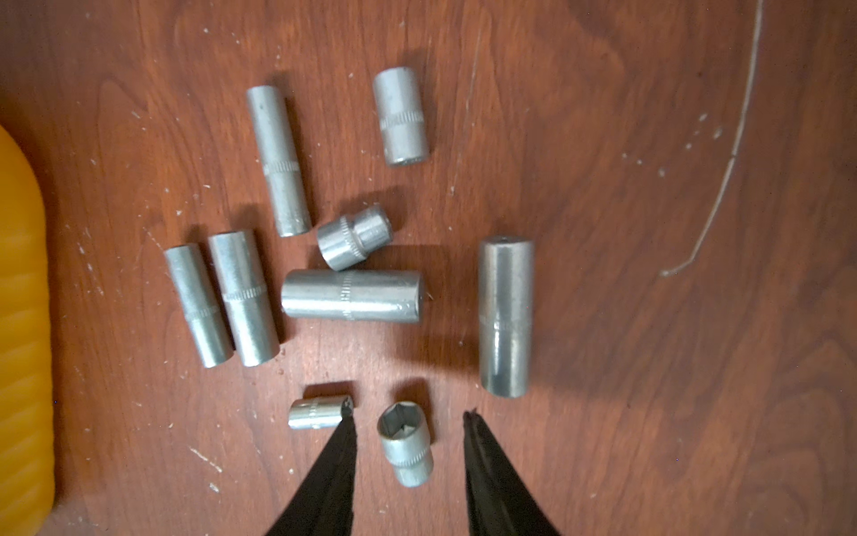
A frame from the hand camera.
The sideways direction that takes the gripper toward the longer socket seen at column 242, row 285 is left.
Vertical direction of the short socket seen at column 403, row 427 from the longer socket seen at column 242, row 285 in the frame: down
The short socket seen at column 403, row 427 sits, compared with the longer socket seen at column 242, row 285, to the right in the photo.
